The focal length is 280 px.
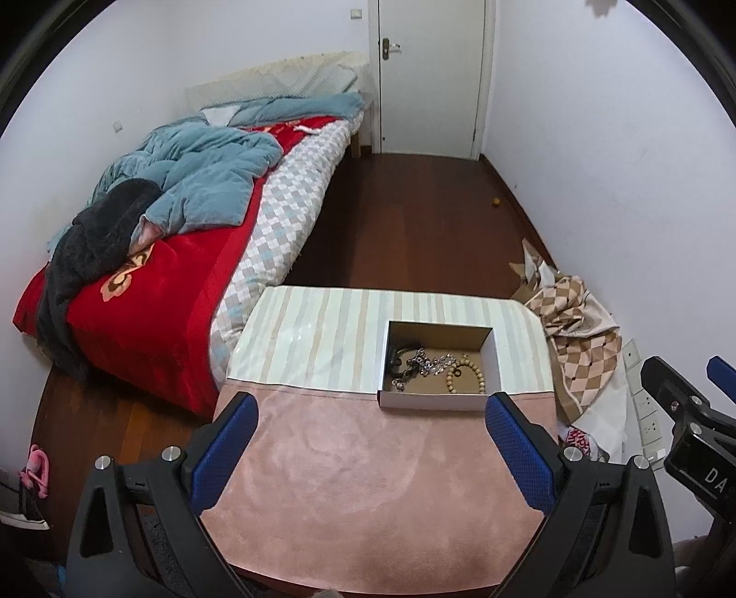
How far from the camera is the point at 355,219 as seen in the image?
59.34 inches

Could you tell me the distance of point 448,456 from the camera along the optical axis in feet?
1.225

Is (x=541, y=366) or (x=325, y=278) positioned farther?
(x=325, y=278)

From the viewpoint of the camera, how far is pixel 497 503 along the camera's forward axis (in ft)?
1.042

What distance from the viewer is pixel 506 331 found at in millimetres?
503

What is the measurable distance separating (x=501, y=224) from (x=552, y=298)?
2.970ft

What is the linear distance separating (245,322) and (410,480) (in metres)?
0.423

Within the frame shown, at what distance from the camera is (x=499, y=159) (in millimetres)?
1733

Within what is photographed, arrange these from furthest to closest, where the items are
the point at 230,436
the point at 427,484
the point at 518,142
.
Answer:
the point at 518,142 > the point at 427,484 > the point at 230,436

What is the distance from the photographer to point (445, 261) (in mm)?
1289

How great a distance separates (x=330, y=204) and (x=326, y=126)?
48.7 centimetres

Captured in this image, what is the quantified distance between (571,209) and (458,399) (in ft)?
3.768

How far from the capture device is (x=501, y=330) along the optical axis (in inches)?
19.93

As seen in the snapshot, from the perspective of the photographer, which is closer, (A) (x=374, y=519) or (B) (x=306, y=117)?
(A) (x=374, y=519)

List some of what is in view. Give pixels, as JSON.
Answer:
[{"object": "white bag", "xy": [606, 420]}]

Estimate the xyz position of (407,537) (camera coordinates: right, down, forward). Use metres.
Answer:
(0.051, 0.313, 0.298)

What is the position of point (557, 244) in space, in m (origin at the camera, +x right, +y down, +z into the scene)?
(0.915, -0.333, 1.131)
